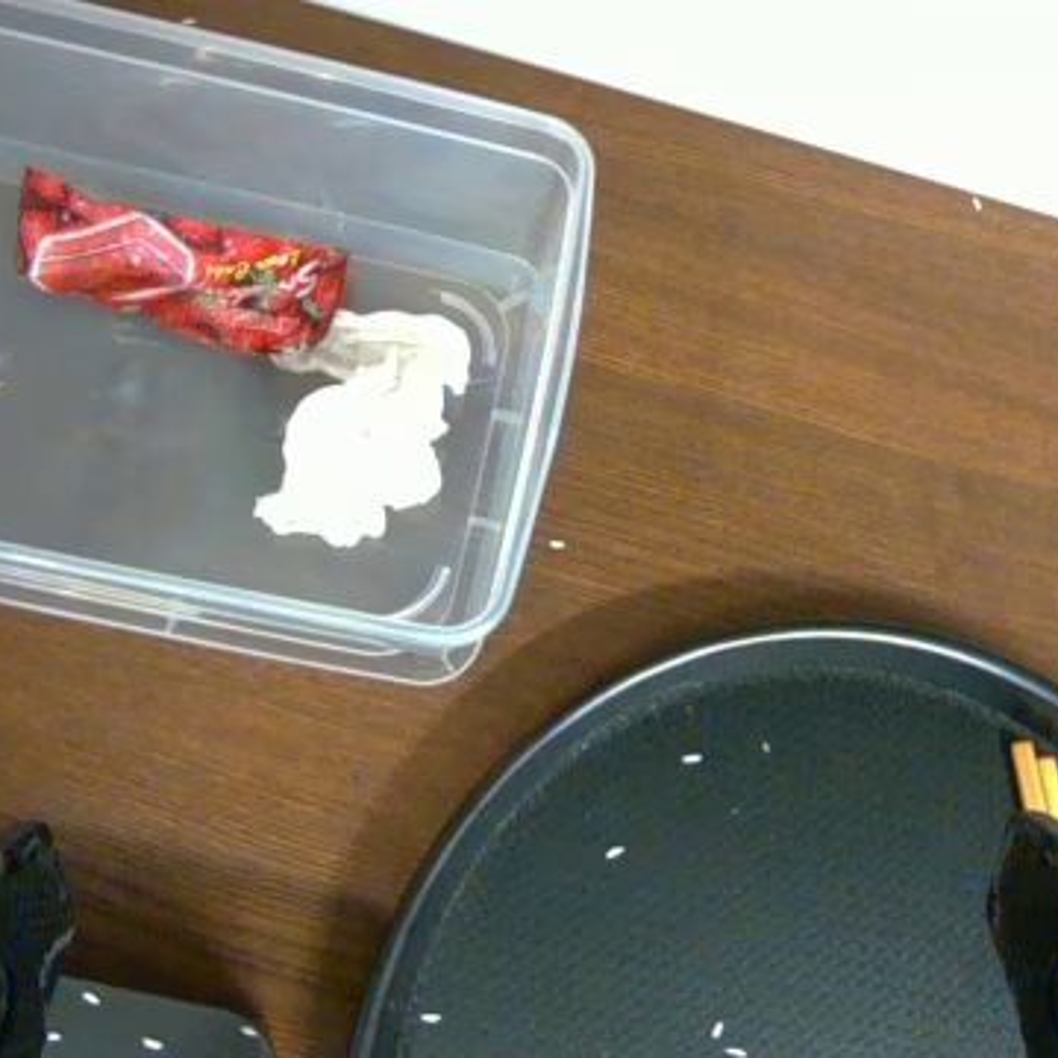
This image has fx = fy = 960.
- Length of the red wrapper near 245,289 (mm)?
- Roughly 132 mm.
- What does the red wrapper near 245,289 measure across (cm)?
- Best guess: 4.4 cm.
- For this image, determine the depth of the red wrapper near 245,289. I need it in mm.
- It's about 380 mm away.
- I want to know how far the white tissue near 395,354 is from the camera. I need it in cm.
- About 37.2 cm.
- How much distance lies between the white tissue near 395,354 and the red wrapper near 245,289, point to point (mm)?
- Best guess: 68 mm.
